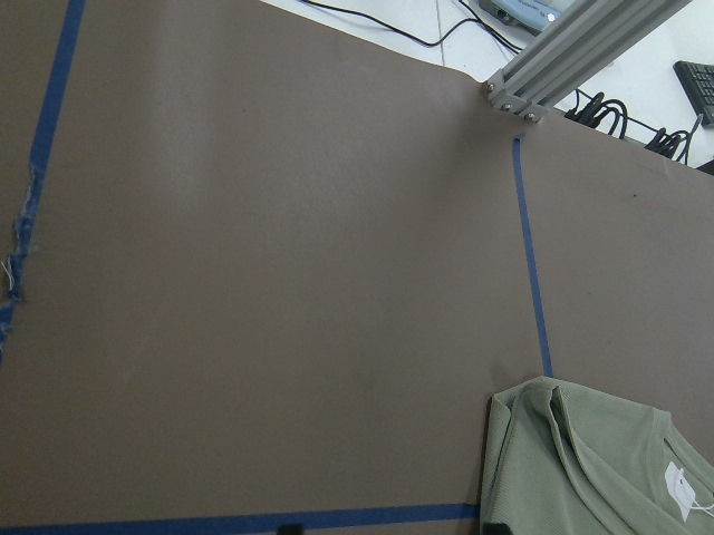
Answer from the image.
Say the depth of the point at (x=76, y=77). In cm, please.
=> ~33.8 cm.
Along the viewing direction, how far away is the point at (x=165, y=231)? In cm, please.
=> ~33.0 cm.
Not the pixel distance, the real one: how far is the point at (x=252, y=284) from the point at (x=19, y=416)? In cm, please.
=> ~14.6 cm.
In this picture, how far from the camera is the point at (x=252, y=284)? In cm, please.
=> ~34.5 cm.
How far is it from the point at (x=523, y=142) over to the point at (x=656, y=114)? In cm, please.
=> ~54.2 cm.
